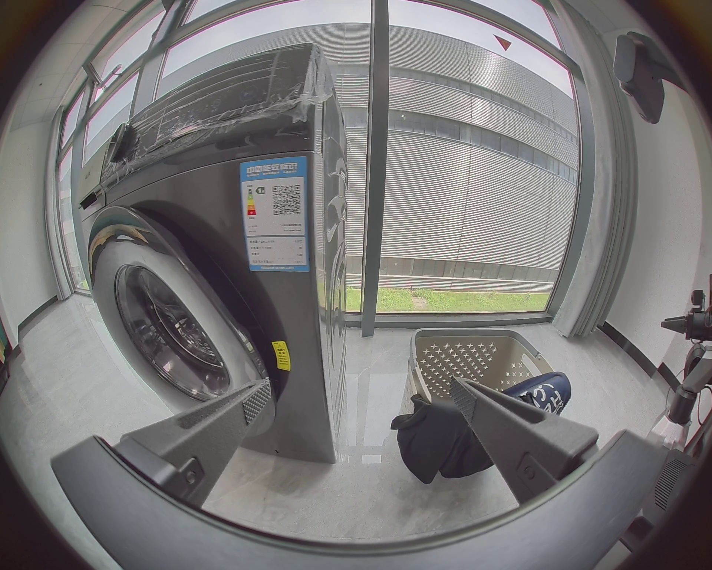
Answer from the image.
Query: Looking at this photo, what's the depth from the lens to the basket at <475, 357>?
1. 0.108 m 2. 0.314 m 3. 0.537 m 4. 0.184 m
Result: 3
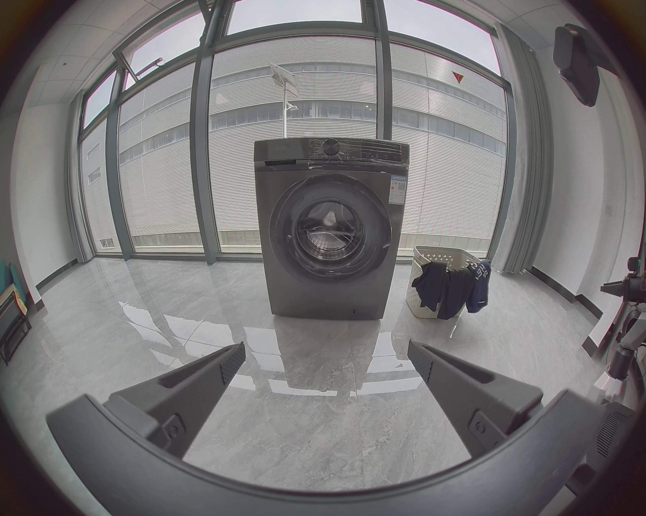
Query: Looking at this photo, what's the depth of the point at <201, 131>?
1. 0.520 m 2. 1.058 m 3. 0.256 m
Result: 2
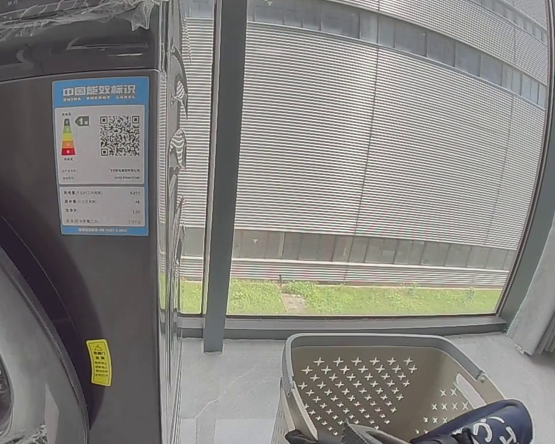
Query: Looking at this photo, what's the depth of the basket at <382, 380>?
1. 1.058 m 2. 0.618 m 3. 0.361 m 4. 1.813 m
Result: 2
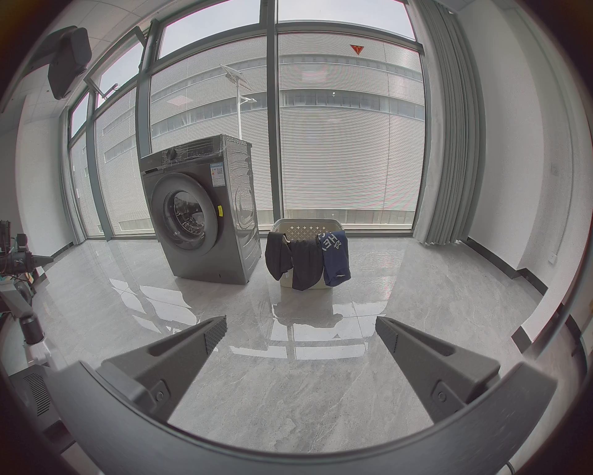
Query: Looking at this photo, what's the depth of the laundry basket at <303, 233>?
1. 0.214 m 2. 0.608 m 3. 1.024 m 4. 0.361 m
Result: 3
